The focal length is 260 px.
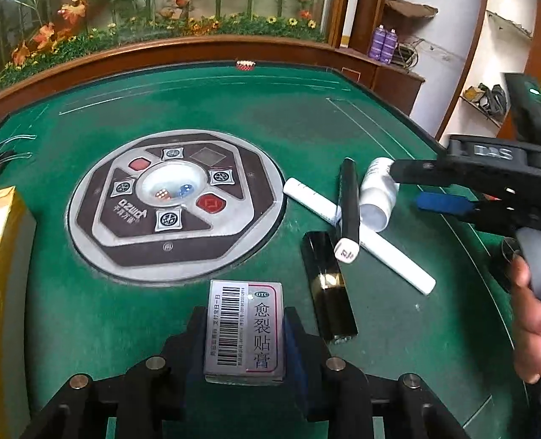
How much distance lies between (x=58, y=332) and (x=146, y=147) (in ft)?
0.650

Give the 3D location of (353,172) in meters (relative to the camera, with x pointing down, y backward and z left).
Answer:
(-0.044, -0.228, -0.077)

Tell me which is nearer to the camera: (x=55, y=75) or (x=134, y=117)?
(x=134, y=117)

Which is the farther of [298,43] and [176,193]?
[298,43]

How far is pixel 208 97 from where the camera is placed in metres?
0.352

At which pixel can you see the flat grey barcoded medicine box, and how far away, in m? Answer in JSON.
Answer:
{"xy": [245, 329], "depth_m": 0.090}

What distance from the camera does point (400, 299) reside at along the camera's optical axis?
0.166m

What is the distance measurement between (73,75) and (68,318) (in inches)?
47.14

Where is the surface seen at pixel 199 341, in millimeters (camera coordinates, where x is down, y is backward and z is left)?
(43, -82, 25)

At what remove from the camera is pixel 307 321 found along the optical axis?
0.147m

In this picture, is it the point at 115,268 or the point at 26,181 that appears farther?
the point at 26,181

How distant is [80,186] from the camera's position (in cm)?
19.6

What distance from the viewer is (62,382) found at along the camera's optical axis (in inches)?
3.51

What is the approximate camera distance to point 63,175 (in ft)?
0.670

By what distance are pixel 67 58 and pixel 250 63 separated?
958 mm

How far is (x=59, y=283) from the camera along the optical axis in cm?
13.1

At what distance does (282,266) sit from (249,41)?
118.2 centimetres

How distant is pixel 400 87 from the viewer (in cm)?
123.1
